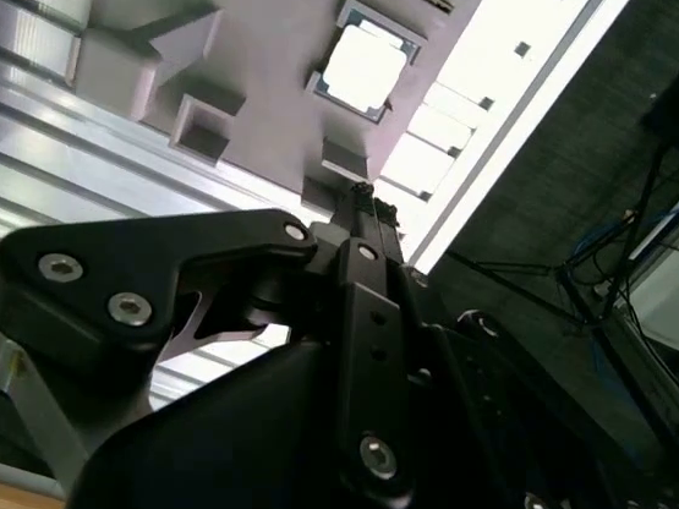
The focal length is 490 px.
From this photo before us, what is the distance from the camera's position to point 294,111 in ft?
1.096

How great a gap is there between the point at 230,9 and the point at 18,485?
929 millimetres

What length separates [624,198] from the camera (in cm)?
127.5

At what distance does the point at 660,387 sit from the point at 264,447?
3.698 ft

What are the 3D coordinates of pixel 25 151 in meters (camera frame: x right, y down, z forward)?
(-0.238, -0.078, 0.358)

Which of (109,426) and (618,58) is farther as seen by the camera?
(618,58)

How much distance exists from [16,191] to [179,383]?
23.0cm

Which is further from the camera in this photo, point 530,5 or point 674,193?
point 674,193

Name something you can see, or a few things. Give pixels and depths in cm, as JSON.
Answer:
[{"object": "grey tray", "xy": [246, 22], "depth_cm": 30.4}, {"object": "cpu", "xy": [361, 70], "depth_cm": 30.4}]

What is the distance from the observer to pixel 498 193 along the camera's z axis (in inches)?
50.10

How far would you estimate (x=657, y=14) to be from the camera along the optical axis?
1.041 m

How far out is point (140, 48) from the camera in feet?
0.613

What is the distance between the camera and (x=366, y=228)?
142mm

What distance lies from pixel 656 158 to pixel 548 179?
9.82 inches

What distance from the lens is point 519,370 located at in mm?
107

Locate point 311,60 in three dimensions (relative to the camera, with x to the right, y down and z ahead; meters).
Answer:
(-0.018, -0.127, 0.316)

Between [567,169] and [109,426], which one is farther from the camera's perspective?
[567,169]

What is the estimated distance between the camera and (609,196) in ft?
4.176
